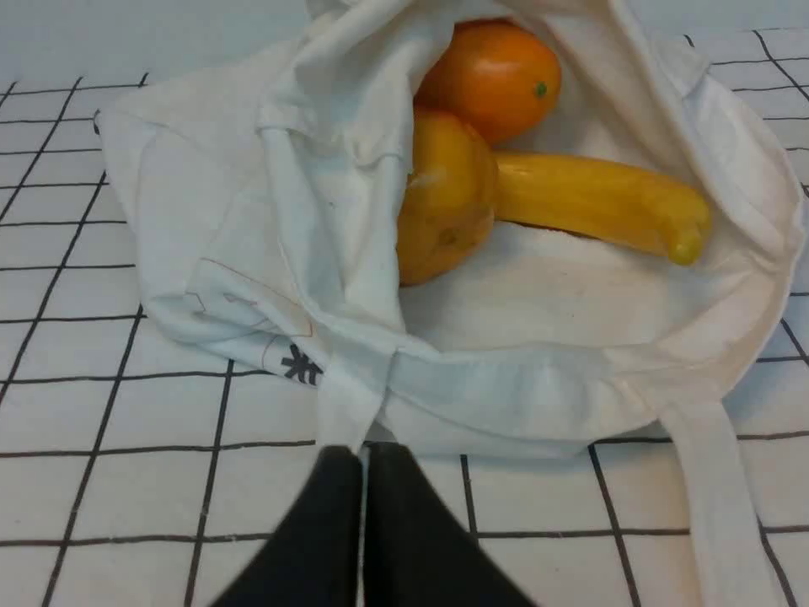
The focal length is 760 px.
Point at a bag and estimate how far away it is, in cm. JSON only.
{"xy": [458, 365], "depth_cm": 26.8}
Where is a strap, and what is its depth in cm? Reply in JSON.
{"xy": [728, 549], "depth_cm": 25.0}
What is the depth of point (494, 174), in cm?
34.2
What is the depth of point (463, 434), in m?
0.276
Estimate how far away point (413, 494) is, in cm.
9.8
